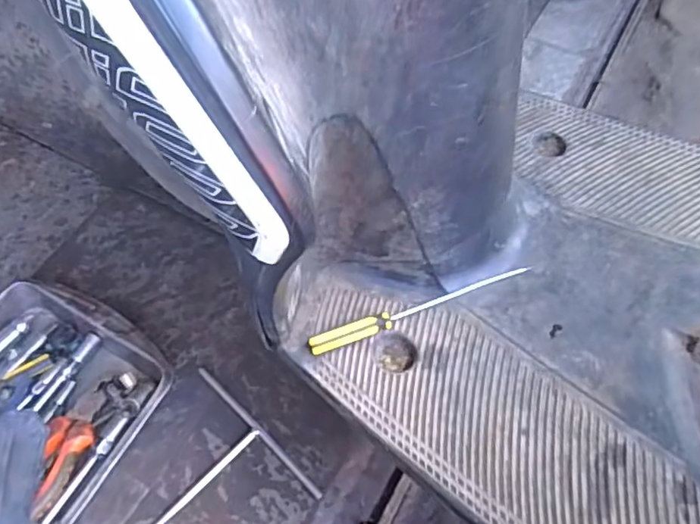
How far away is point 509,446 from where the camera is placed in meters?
0.407

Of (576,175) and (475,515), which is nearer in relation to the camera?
(475,515)

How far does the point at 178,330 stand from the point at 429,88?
0.479m

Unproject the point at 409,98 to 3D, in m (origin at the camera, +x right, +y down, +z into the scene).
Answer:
(0.033, -0.092, 0.329)

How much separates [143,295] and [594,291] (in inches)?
20.30

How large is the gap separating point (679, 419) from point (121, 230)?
0.655m

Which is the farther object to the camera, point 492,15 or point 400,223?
point 400,223

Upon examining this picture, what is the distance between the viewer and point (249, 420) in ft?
2.086

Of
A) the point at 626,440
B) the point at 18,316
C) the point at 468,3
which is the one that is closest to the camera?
the point at 468,3

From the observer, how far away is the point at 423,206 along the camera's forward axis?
1.322 feet

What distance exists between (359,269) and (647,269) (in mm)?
229

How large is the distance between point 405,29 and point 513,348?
0.840 feet

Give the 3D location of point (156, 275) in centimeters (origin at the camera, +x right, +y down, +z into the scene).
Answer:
(-24.6, 1.7, 73.0)

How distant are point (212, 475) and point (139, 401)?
0.359 feet

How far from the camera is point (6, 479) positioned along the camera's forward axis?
54.0 cm

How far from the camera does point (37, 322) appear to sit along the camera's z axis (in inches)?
26.81

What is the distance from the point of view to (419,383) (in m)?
0.438

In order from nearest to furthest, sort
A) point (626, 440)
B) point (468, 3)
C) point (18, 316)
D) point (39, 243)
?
point (468, 3) < point (626, 440) < point (18, 316) < point (39, 243)

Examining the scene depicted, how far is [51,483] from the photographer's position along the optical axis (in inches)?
21.76

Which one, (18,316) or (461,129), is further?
(18,316)

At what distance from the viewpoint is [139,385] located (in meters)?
0.636

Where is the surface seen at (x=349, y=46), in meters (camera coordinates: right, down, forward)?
(-0.001, -0.110, 0.296)

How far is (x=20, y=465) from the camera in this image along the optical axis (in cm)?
55.0
